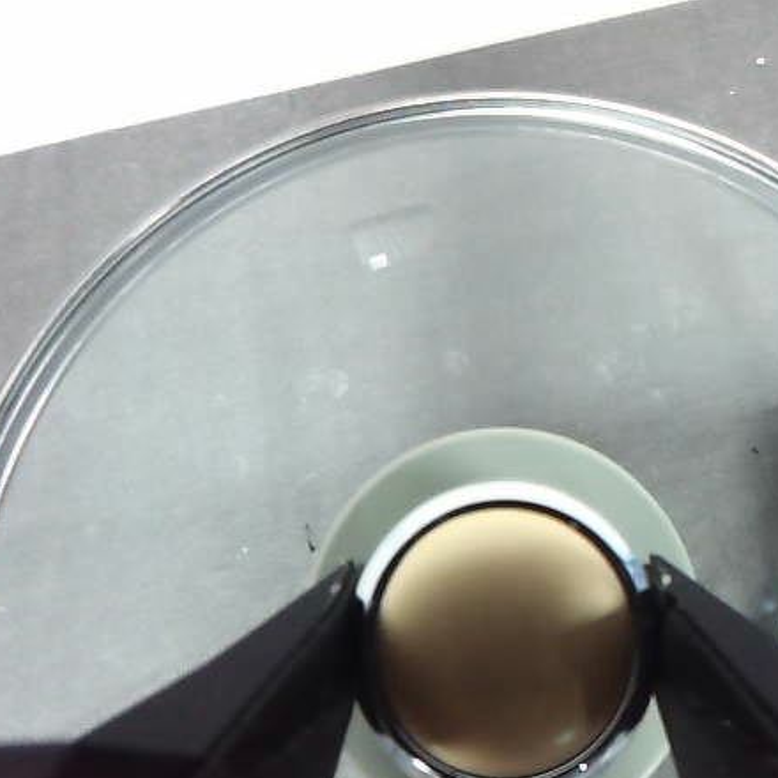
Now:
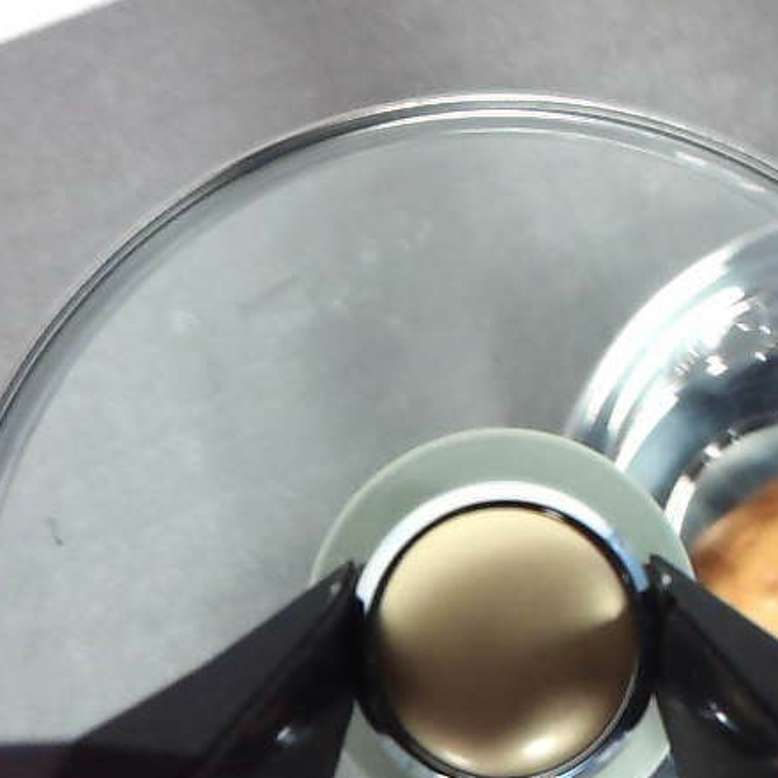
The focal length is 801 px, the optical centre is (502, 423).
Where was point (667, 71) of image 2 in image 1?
out of view
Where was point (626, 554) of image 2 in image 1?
moved
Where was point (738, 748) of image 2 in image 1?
on the gripper
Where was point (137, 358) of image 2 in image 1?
[405, 388]
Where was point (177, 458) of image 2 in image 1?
hidden
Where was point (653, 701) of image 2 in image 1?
on the gripper
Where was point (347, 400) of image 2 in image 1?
hidden
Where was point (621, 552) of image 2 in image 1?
moved
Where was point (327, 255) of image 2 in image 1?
[597, 322]
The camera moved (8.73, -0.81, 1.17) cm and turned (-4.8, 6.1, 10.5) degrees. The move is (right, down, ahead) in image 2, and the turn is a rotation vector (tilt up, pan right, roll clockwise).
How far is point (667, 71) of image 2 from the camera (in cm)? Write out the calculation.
Same point in image 1: out of view, so can't triangulate
Depth ≈ 46.0 cm
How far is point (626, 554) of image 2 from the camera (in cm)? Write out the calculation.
Same point in image 1: it moved, so can't triangulate
Depth ≈ 11.1 cm
